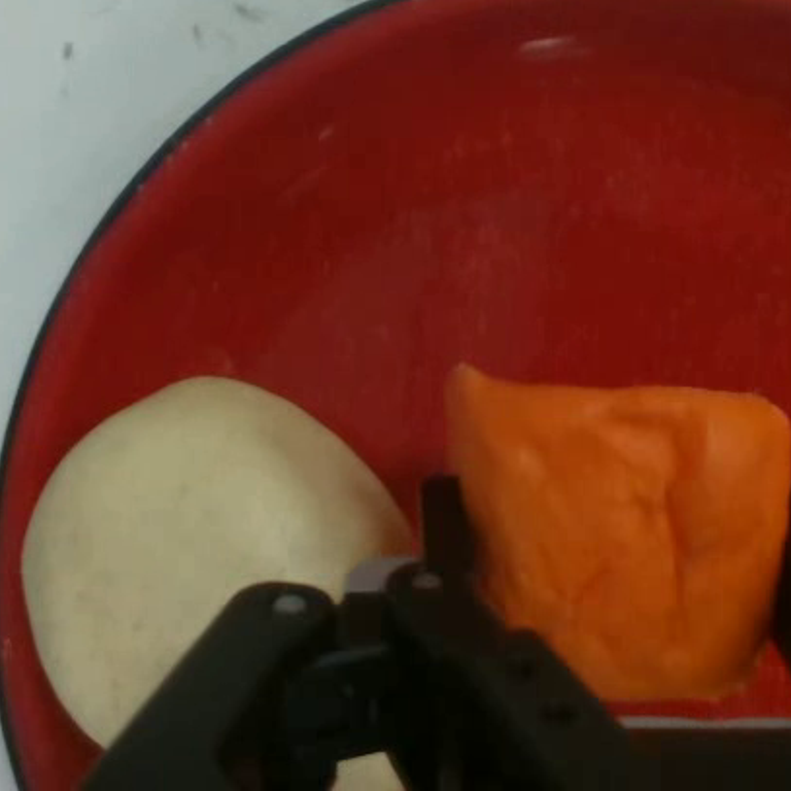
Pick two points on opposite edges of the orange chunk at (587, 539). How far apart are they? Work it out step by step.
Real span ≈ 4.1 cm
Edge pixels: (475, 528), (782, 558)
Apparent span = √((782 - 475)² + (558 - 528)²) = 308 px
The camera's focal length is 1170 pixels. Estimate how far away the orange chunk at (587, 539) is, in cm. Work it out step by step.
Distance = focal length × real span / apparent span = 1170 × 4.1 / 308 = 15.6 cm
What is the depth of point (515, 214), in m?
0.26
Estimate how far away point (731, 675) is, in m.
0.16
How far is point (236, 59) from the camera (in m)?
0.28
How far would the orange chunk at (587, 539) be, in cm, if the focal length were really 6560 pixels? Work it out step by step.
Distance = focal length × real span / apparent span = 6560 × 4.1 / 308 = 87.3 cm
